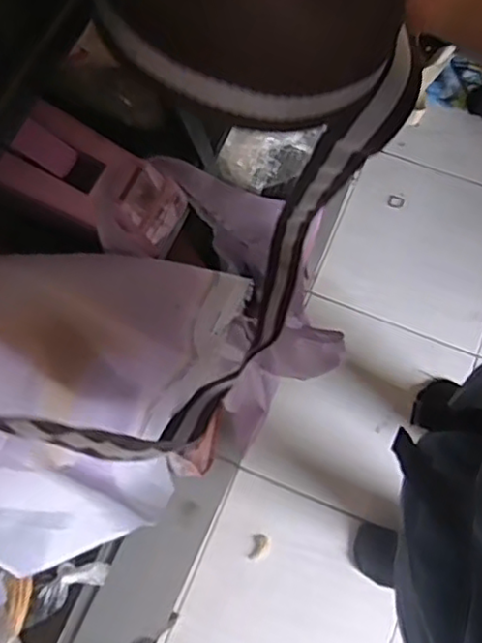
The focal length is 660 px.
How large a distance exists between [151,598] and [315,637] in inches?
12.78

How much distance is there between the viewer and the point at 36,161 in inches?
21.43

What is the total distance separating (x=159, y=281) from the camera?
0.580m

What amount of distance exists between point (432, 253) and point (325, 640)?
2.683 ft

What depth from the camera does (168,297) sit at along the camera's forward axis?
0.583 meters

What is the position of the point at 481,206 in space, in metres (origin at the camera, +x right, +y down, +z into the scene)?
(0.578, -0.274, 1.503)

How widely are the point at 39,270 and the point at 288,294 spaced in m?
0.272

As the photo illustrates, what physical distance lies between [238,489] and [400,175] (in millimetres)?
792

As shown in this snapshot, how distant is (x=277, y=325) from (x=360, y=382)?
0.790m

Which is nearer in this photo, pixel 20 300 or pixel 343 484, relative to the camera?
pixel 20 300

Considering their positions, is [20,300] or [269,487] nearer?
[20,300]

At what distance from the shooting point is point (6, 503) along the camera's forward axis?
55.8 cm

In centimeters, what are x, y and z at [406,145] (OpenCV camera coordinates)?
(41.1, -43.8, 156.3)

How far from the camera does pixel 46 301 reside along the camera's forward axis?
53.3 cm

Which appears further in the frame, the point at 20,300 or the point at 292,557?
the point at 292,557

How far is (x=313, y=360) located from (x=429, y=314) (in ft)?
2.304

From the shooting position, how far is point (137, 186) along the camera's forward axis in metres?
0.522

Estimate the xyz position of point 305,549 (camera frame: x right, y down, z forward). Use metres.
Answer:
(0.137, 0.442, 1.408)

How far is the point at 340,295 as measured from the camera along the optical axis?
1490mm

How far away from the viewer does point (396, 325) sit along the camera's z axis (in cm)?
146.8

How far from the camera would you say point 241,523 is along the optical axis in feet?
4.715
